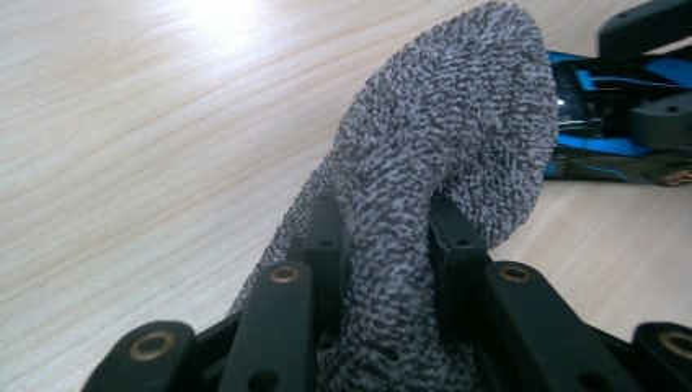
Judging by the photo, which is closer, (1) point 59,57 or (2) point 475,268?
(2) point 475,268

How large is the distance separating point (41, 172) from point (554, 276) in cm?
21.7

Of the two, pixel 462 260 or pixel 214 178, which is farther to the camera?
pixel 214 178

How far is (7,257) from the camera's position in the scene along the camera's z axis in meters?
0.128

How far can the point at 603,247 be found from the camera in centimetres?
15.8

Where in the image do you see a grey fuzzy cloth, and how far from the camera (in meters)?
(439, 154), 0.076 meters

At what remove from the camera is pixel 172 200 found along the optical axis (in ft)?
0.475

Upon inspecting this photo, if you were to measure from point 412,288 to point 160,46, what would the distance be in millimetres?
183

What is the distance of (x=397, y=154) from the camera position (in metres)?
0.074

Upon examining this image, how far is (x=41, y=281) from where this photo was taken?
0.413 ft

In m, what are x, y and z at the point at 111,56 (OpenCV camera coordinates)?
(-0.116, -0.069, 0.174)

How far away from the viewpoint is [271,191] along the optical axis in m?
0.152

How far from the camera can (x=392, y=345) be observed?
6.2 cm

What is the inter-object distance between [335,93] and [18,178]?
139 mm

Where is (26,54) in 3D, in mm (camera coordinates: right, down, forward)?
(-152, -68, 168)

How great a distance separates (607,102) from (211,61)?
186 millimetres

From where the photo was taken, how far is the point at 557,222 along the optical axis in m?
0.161

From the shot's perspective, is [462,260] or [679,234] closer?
[462,260]
